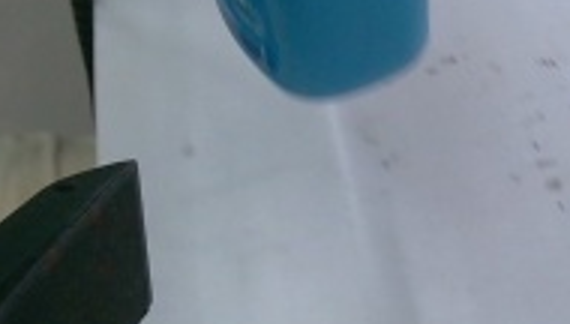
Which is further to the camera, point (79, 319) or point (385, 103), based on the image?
point (385, 103)

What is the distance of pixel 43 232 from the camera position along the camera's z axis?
0.078 meters

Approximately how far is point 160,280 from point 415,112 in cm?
12.8

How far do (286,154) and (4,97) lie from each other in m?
1.072

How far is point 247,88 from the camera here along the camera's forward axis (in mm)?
307

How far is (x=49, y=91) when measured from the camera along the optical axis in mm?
1219

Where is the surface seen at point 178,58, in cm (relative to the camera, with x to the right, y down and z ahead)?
(-5.0, -5.0, 32.4)

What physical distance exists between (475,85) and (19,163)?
1.013 feet

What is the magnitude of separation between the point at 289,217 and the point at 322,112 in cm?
5.3

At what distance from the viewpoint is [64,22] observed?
4.285 ft

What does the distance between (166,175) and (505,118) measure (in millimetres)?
150

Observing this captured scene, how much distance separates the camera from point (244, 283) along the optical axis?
25.8 cm

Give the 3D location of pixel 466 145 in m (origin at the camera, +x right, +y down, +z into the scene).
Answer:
(0.078, -0.007, 0.273)

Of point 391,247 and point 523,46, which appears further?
point 523,46

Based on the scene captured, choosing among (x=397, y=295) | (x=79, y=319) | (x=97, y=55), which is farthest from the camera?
(x=97, y=55)

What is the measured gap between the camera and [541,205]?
252 mm

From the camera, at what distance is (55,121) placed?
1182mm

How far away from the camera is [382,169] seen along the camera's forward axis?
0.897 feet

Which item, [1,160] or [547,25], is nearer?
[547,25]

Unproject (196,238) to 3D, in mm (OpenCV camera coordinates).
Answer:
(-35, 31, 272)

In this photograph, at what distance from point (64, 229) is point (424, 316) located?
18.5 centimetres

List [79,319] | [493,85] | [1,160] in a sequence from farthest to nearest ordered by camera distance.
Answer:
[1,160] → [493,85] → [79,319]

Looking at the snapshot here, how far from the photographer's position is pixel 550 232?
24.6cm
